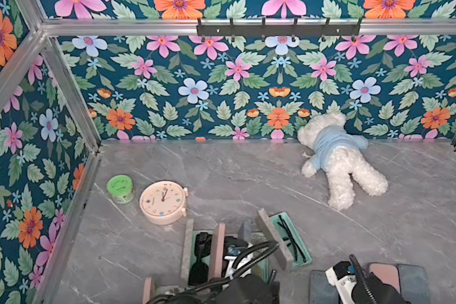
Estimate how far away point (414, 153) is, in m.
1.199
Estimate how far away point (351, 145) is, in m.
1.090
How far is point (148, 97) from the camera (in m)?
1.131
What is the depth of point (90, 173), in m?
1.200
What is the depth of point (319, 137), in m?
1.123
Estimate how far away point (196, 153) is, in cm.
120.3
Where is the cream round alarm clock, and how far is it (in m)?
(162, 202), 1.047 m
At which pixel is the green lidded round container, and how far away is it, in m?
(120, 187), 1.051 m
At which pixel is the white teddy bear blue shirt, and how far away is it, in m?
(332, 147), 1.082 m
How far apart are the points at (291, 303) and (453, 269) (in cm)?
41.9
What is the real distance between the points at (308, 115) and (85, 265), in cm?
75.5
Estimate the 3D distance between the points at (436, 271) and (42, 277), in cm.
99.9
